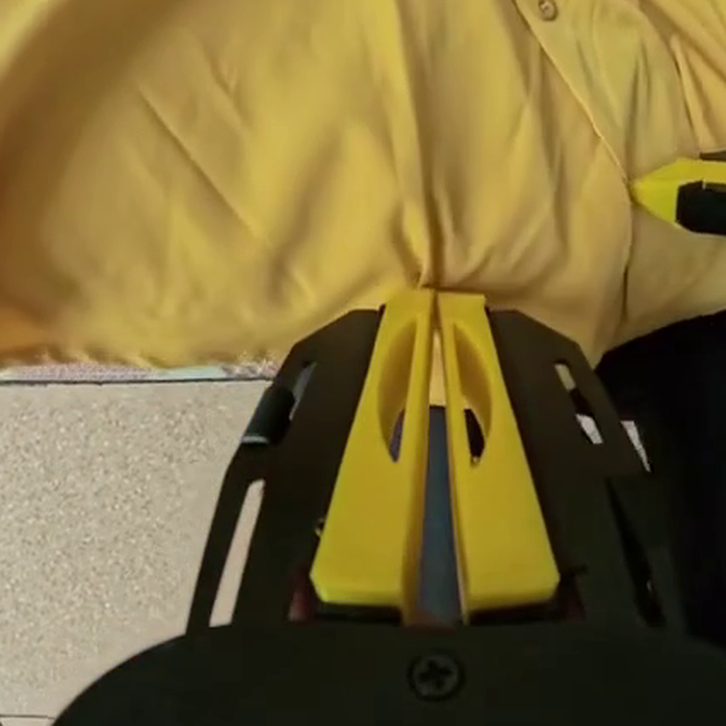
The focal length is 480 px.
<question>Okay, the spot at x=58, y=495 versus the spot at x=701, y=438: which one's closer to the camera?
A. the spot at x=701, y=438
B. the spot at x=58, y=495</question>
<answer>A</answer>
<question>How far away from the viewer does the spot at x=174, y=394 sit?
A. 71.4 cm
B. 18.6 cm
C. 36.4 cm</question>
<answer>A</answer>
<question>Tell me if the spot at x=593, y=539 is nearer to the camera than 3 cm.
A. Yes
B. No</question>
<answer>B</answer>
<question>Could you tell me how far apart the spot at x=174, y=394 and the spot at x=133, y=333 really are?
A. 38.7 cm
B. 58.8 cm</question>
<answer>B</answer>
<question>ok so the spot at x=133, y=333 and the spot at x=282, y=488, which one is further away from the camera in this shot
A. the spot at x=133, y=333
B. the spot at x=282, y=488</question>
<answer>A</answer>
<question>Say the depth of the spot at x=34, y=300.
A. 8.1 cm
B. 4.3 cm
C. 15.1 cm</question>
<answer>C</answer>
